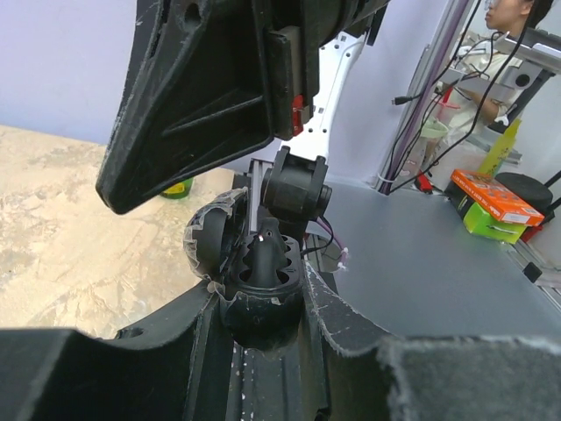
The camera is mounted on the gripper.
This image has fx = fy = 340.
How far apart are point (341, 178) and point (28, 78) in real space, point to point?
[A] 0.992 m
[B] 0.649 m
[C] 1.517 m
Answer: B
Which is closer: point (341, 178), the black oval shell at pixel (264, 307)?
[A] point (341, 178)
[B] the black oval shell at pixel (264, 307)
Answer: B
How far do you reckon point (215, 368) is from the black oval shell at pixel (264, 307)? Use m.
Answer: 0.019 m.
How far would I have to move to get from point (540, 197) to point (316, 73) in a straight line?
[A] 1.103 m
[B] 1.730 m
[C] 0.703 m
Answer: B
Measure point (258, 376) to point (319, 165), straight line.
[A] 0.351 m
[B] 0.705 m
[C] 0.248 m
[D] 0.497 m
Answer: C
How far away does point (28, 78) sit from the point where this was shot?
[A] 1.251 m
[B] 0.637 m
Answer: B
